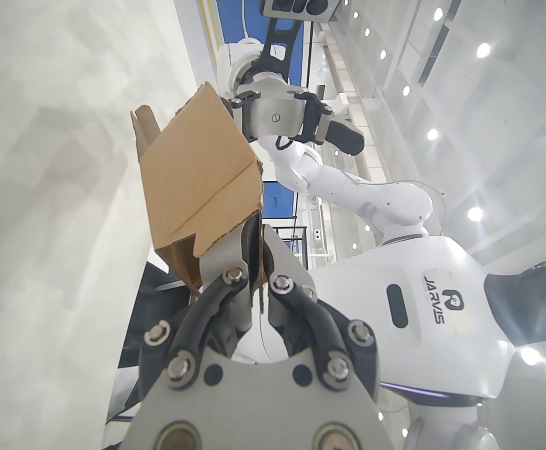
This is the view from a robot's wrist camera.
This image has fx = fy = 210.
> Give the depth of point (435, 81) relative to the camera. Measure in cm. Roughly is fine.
384 cm from the camera.
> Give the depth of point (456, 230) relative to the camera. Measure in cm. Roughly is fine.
392 cm from the camera.
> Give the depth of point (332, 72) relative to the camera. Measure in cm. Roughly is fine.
569 cm from the camera.
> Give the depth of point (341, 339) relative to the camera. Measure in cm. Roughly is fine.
7 cm from the camera.
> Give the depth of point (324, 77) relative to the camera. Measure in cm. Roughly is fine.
568 cm from the camera.
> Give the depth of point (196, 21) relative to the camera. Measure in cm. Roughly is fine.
189 cm from the camera.
